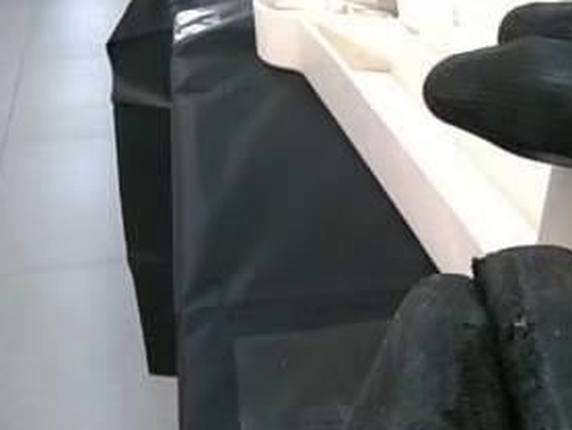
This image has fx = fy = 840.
<question>How far is the point at (498, 142) from where the picture was taken (mm)?</question>
<answer>181 millimeters.</answer>
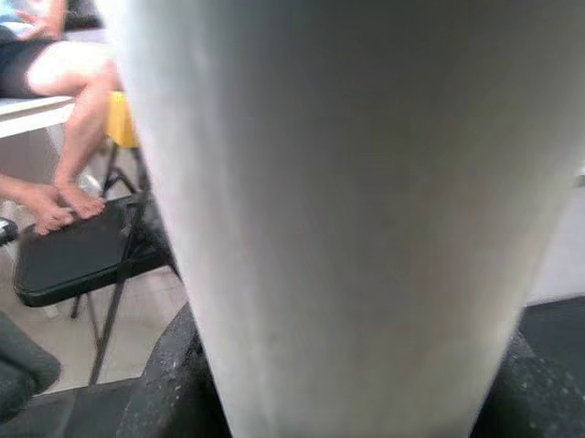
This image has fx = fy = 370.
<question>How far is the point at (549, 88) from where the picture was taken (mm)?</question>
<answer>42 millimeters.</answer>
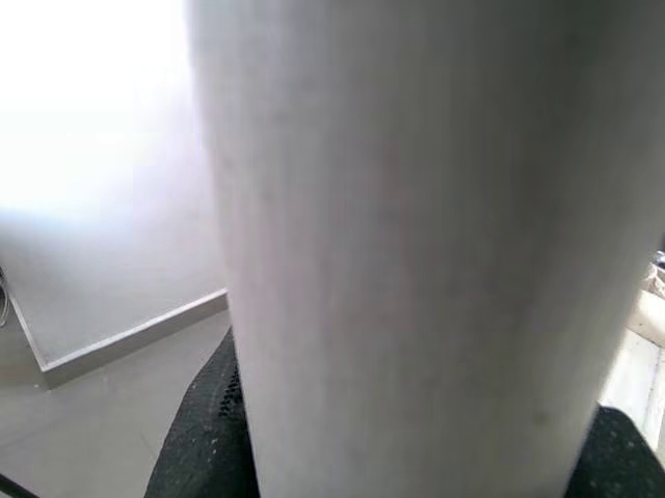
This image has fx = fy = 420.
<question>How far is the point at (327, 438) from where the picture was taken (mm)?</question>
<answer>60 millimeters.</answer>
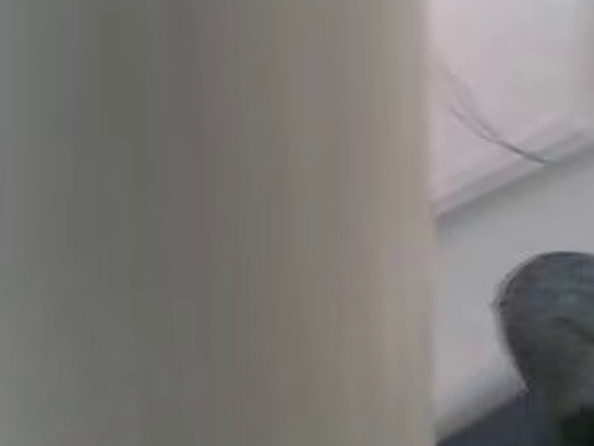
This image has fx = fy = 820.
<question>How far is the point at (95, 224) from where the picture was taken (mm)?</question>
<answer>51 millimeters.</answer>
